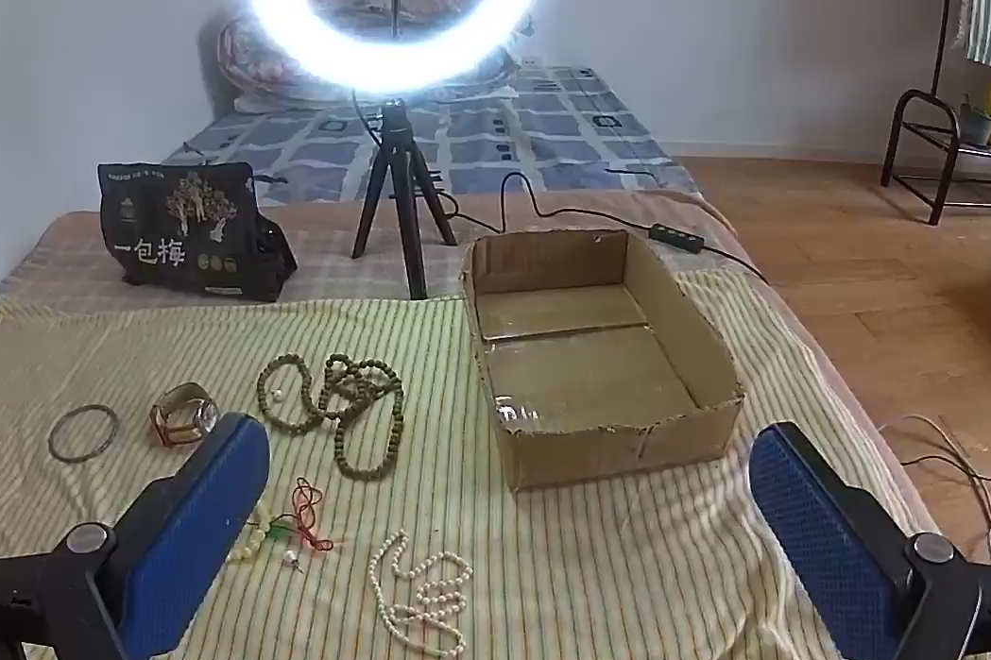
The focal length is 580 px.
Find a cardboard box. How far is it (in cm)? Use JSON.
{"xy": [606, 374], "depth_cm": 46.8}
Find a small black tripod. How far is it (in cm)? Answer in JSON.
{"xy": [397, 157], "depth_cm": 56.7}
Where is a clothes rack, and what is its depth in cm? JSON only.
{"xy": [937, 135], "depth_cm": 155.9}
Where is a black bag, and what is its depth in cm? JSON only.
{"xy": [187, 228], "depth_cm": 55.7}
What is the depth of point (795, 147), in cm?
193.5
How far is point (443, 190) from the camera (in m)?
0.865
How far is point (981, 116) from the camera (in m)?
1.452
